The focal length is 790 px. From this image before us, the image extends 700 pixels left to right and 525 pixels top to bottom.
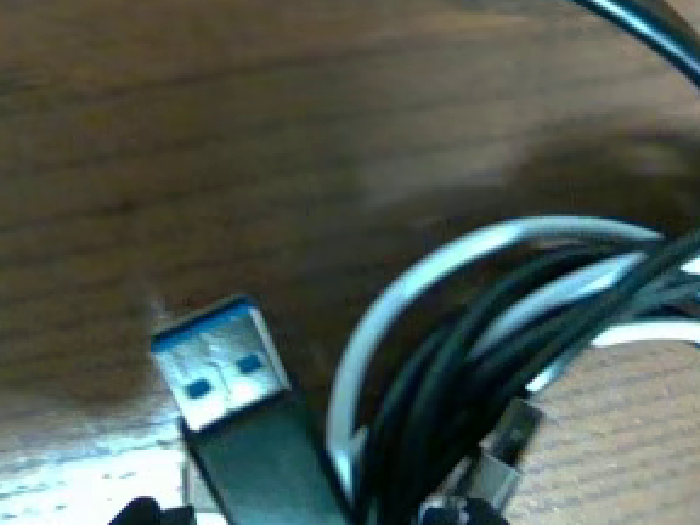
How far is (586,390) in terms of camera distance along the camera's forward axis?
12.9cm

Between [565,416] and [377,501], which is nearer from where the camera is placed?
[377,501]

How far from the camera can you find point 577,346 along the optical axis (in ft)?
0.34

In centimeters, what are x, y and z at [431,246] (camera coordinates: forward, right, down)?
(11.7, 1.2, -0.2)

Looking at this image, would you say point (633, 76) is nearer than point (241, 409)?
No

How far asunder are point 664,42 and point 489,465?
0.07 metres

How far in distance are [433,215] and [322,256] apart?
0.02m

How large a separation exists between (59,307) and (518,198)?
6.8 centimetres

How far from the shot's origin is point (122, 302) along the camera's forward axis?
10.8cm

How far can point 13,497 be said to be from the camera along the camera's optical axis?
0.362 feet

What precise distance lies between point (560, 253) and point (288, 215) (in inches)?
1.50

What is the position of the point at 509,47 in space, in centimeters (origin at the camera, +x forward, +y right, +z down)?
(11.3, 2.2, -3.0)

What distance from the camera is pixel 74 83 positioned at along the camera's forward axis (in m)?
0.10

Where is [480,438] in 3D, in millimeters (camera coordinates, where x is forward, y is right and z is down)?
(106, 17, 24)

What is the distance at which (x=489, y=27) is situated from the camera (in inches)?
4.40

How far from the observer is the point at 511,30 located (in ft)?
0.37

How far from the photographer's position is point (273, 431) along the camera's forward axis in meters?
0.09

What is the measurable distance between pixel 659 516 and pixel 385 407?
0.06 meters

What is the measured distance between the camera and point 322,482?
0.09 meters
